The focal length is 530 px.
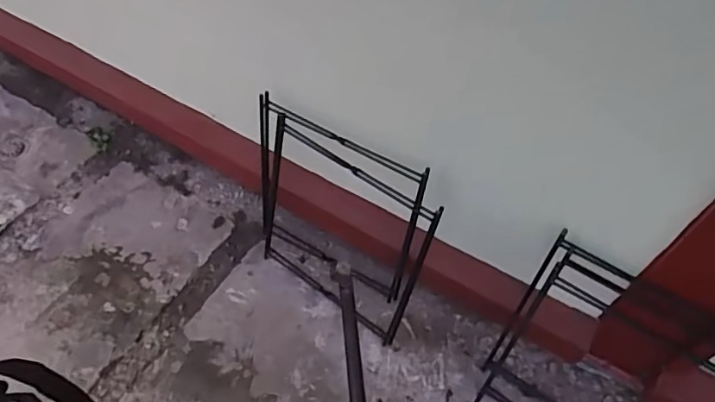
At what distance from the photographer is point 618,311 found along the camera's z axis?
1182 millimetres

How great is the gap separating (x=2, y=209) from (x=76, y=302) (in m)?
0.45

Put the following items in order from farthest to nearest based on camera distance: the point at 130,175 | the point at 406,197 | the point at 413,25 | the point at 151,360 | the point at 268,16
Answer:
the point at 130,175, the point at 151,360, the point at 406,197, the point at 268,16, the point at 413,25

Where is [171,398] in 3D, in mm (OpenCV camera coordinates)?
(-466, 496, 1329)

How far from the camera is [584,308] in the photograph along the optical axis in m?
1.28

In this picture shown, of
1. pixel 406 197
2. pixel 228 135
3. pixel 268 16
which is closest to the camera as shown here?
pixel 268 16

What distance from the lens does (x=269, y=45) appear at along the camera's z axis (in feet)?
3.60

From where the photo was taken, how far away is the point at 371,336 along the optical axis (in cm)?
145.8

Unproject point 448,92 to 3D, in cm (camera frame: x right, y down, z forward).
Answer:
(18.1, -21.6, 105.5)

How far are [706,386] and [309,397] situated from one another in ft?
2.96

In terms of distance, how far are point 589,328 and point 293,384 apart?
74.1 centimetres

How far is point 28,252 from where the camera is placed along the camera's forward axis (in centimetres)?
156.4

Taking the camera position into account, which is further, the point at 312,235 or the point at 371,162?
the point at 312,235

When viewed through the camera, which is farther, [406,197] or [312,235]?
[312,235]

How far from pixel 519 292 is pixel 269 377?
0.67 metres

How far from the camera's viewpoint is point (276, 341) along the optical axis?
1.44 m

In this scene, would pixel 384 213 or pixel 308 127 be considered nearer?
pixel 308 127

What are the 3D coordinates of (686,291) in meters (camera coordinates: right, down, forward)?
(0.645, 0.177, 1.039)

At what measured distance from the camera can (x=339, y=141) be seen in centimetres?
124.2

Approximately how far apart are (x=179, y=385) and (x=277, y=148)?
0.66 meters

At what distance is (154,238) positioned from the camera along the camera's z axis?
63.71 inches

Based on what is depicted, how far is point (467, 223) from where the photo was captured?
1280 mm

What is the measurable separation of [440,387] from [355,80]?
2.730 ft
